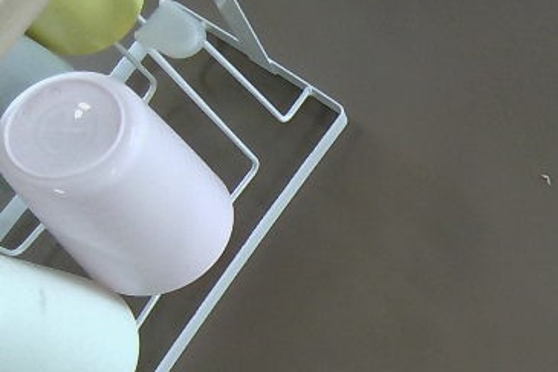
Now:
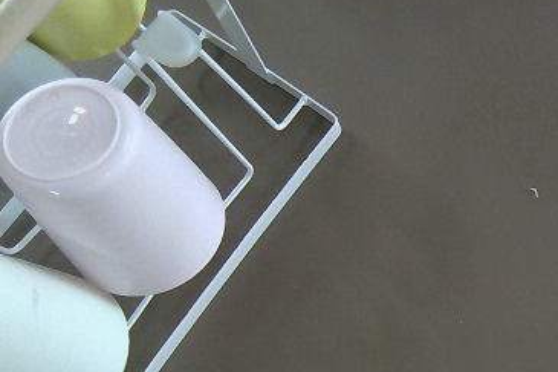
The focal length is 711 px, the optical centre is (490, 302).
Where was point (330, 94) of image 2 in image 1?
[335, 83]
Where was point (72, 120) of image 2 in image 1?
[76, 115]
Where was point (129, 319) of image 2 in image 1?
[137, 319]
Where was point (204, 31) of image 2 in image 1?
[204, 21]
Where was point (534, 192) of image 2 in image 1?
[546, 179]
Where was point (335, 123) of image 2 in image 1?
[341, 113]
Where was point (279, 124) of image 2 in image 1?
[283, 116]
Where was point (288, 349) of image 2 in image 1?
[299, 346]
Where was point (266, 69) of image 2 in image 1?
[269, 59]
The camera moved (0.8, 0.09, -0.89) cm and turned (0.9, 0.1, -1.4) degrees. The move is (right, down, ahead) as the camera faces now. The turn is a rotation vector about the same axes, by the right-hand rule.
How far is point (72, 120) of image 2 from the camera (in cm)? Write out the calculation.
In image 1: (76, 115)
Lens distortion: small
Without the rotation = (76, 115) rotated by (-0.9, -0.1, 1.4) degrees = (81, 117)
Disparity in x = 81 - 72 = 9 px, too small to triangulate
Depth: about 27.8 cm
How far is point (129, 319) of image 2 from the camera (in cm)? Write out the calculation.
In image 1: (137, 319)
Lens distortion: small
Without the rotation = (137, 319) rotated by (-0.9, -0.1, 1.4) degrees = (135, 322)
Disparity in x = 135 - 129 = 6 px, too small to triangulate
Depth: about 41.6 cm
